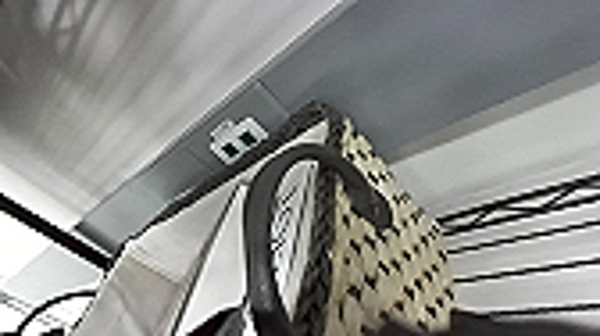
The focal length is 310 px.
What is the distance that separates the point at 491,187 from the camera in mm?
325

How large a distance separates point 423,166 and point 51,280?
42.89 inches

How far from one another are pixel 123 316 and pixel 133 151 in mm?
219

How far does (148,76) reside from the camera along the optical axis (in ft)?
1.128

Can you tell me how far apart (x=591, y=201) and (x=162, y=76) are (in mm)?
440

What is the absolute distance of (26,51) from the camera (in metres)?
0.371

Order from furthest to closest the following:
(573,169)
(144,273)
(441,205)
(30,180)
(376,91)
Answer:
(30,180) → (144,273) → (441,205) → (573,169) → (376,91)

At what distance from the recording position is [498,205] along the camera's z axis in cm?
28.3

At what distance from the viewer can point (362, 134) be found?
0.865 feet

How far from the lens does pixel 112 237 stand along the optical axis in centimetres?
57.8

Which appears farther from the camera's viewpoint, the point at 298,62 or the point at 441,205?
the point at 441,205

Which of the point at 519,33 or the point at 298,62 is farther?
the point at 298,62

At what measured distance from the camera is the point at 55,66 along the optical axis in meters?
0.374

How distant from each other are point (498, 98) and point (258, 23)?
0.639 ft

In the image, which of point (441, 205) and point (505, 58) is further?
point (441, 205)

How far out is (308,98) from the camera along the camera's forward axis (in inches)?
9.97

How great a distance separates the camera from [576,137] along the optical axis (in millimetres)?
265

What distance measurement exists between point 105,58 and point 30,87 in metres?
0.161

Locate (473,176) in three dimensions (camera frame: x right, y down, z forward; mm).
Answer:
(189, 6, 322)

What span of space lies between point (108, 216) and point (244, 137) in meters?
0.365

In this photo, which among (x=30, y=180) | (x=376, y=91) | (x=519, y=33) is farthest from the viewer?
(x=30, y=180)

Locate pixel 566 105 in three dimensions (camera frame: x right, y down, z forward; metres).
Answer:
(0.223, -0.053, 0.251)

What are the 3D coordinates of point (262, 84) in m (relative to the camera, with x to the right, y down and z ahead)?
(-0.024, -0.071, 0.255)
